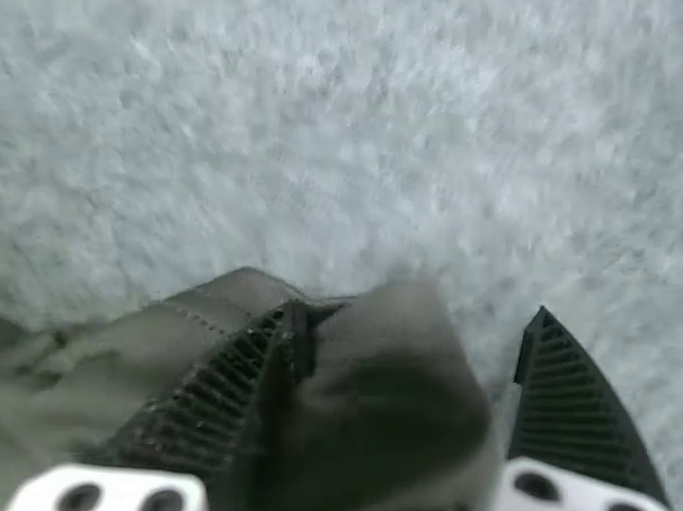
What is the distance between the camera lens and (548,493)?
0.247ft

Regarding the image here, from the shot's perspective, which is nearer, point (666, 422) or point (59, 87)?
point (59, 87)

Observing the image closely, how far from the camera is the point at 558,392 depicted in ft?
0.32

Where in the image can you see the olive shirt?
(364, 413)

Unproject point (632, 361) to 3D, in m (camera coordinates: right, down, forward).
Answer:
(0.076, 0.028, 0.136)

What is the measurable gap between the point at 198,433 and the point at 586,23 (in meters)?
0.12

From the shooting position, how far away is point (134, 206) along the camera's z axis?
120 mm

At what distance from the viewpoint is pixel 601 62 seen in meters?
0.12

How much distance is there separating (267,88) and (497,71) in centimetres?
5.2

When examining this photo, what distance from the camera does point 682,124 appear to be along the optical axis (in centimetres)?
12.0

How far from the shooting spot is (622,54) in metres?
0.12

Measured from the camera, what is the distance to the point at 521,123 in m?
0.12

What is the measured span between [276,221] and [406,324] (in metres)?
0.04

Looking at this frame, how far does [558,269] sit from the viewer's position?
12.8 cm

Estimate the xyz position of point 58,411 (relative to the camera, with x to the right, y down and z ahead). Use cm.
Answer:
(-6.9, 3.8, 12.4)

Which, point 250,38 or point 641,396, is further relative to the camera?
point 641,396

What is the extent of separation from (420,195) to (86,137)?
0.08m
